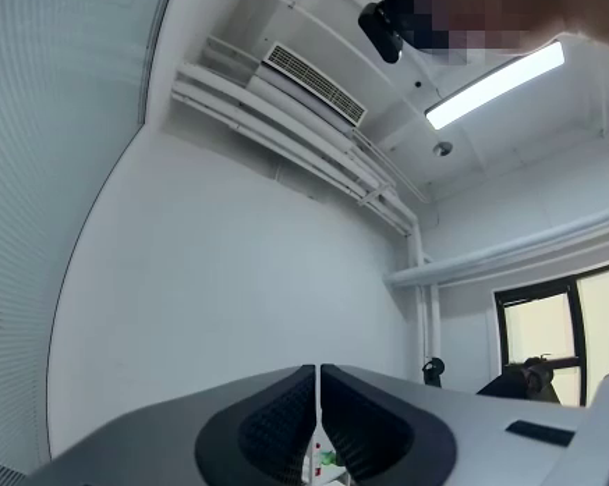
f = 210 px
As far as I can tell, the surface at column 128, row 223 is 1.1m from the camera.
The surface at column 166, row 134 lies at roughly 1.5m from the camera.
The actual distance between the surface at column 128, row 223 and the surface at column 194, row 187 is close to 0.5m.
